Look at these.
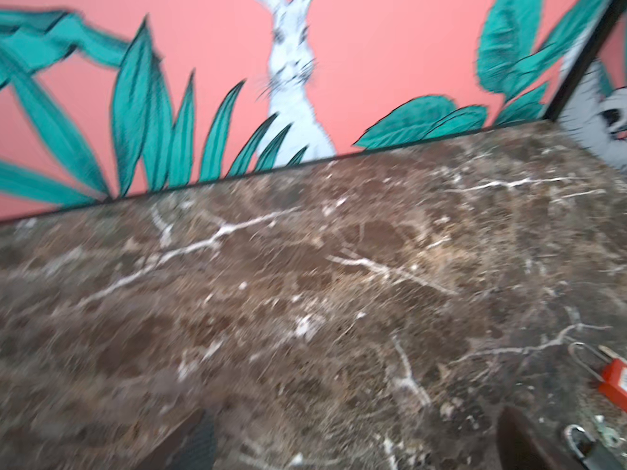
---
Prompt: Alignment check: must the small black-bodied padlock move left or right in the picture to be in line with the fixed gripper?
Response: left

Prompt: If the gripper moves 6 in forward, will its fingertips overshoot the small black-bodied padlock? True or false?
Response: true

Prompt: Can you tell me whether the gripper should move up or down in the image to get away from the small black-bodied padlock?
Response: up

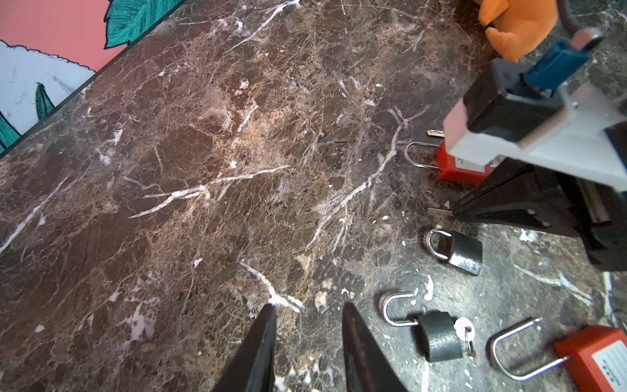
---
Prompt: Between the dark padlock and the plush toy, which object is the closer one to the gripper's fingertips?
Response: the dark padlock

